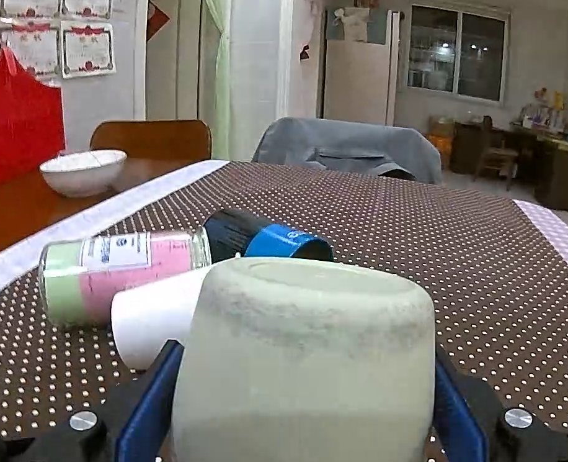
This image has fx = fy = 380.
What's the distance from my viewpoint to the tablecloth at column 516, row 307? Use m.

0.31m

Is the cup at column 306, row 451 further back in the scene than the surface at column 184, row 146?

No

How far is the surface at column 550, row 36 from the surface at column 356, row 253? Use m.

5.25m

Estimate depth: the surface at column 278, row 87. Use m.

2.30m

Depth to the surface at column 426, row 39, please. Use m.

4.24m

